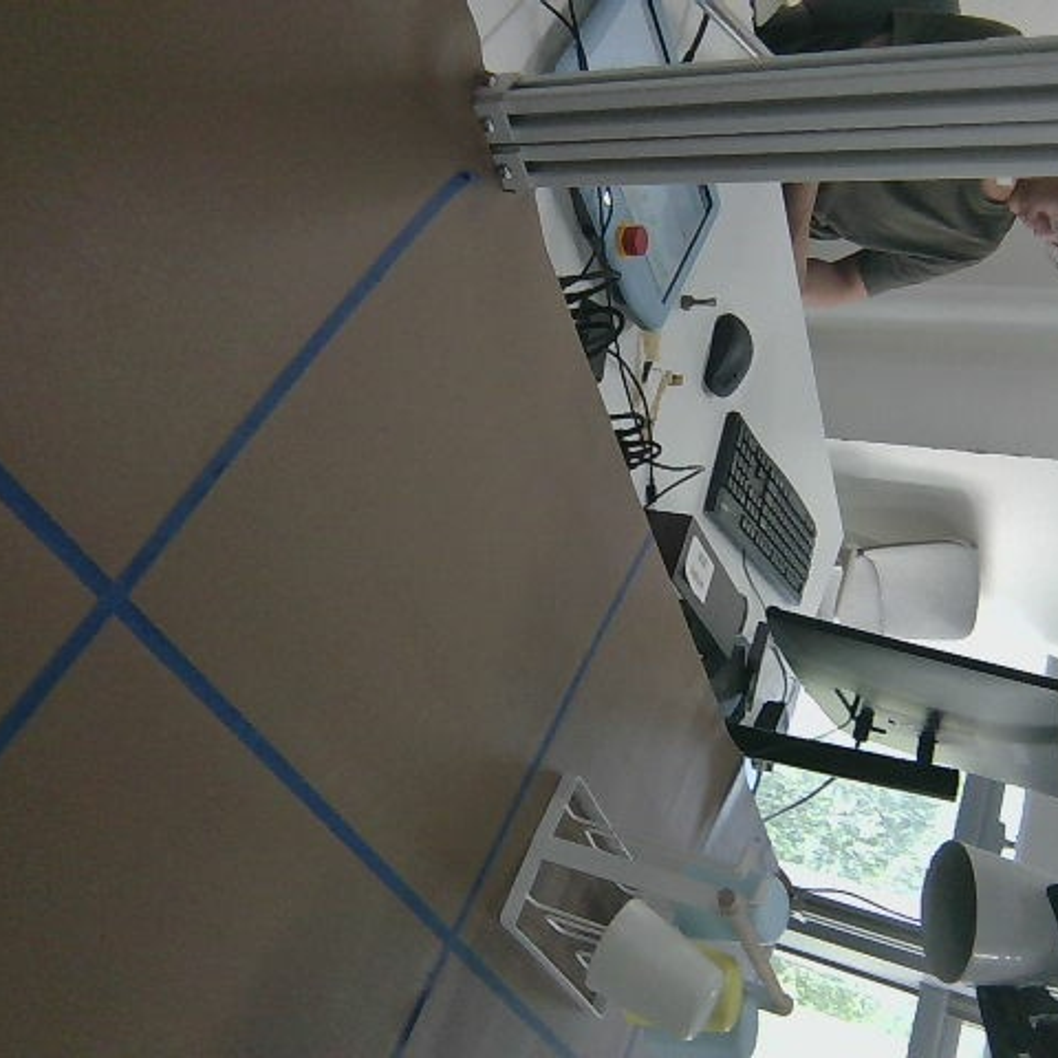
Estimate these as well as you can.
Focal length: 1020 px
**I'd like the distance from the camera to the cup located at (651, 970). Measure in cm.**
75 centimetres

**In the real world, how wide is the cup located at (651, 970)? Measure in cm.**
6 centimetres

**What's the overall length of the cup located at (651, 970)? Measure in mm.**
92 millimetres

